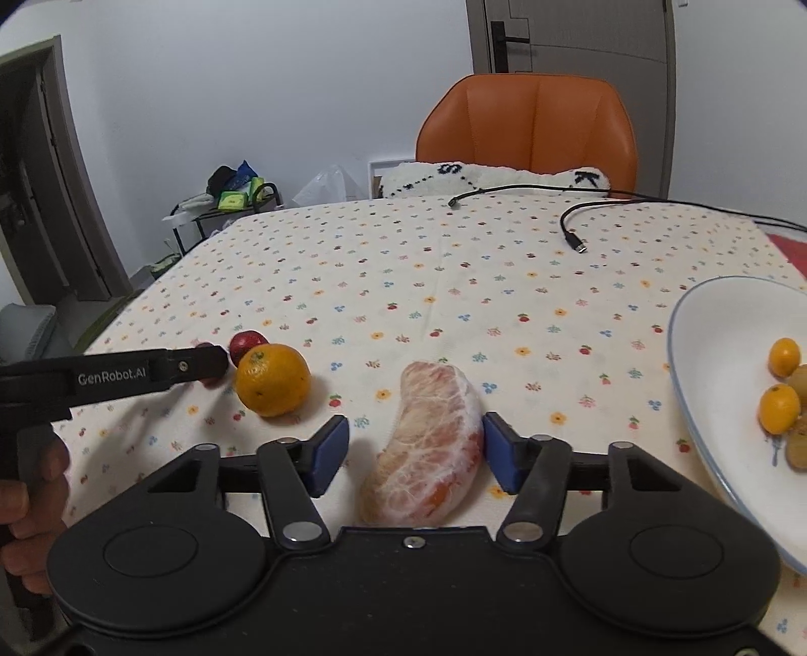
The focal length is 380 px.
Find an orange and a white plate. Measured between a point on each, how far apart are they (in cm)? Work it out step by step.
Orange: pixel (273, 377), depth ≈ 17.2 cm
White plate: pixel (727, 322), depth ≈ 16.6 cm
Gap in the image plane ≈ 25.4 cm
Depth gap = 17.2 - 16.6 = 0.6 cm
Total distance = sqrt(gap in the image plane^2 + depth gap^2) = sqrt(25.4^2 + 0.6^2) = 25.4 cm
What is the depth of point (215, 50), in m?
1.26
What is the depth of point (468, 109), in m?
0.71
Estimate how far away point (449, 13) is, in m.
1.10
